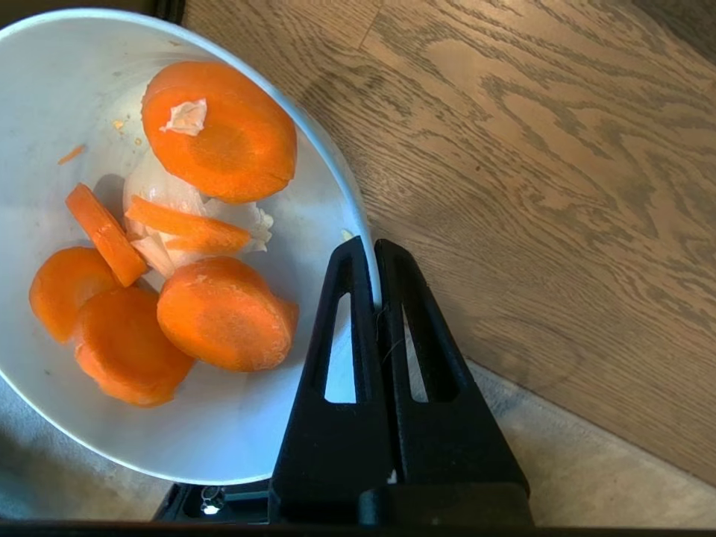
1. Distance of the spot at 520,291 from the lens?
62.5 cm
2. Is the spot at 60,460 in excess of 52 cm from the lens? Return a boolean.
true
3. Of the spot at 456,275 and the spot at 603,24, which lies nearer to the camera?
the spot at 603,24
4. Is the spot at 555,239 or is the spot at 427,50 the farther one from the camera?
the spot at 555,239
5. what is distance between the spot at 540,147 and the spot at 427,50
15.9 cm
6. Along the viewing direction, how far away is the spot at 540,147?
52.7 cm
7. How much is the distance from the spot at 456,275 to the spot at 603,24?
30.3 cm
